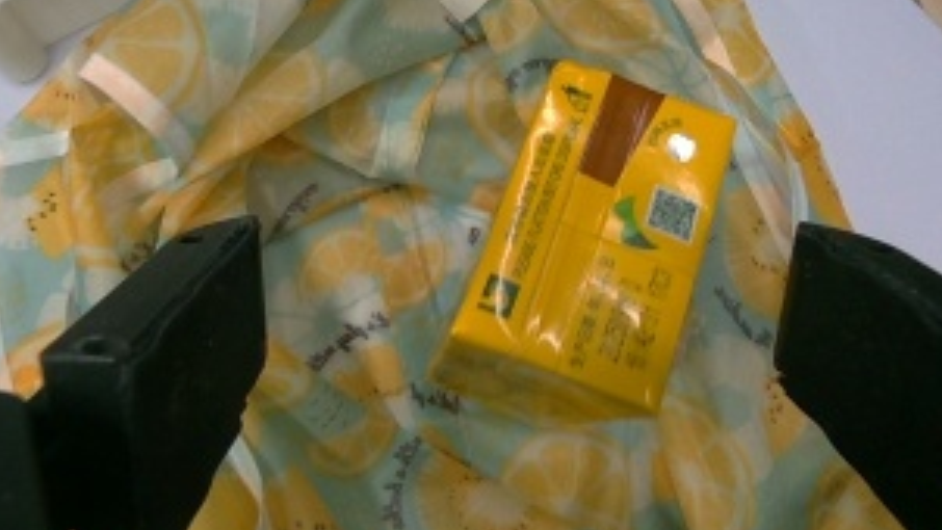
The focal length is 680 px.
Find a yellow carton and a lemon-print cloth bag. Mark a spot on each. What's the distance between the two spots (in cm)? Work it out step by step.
Yellow carton: at (597, 235), depth ~ 12.9 cm
Lemon-print cloth bag: at (310, 141), depth ~ 22.2 cm
Offset in the image plane ~ 7.9 cm
Depth offset = 22.2 - 12.9 = 9.3 cm
Distance = sqrt(offset in the image plane**2 + depth offset**2) = sqrt(7.9**2 + 9.3**2) = 12.2 cm
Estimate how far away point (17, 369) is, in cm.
20.3
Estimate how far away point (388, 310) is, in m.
0.23
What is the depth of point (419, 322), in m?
0.23
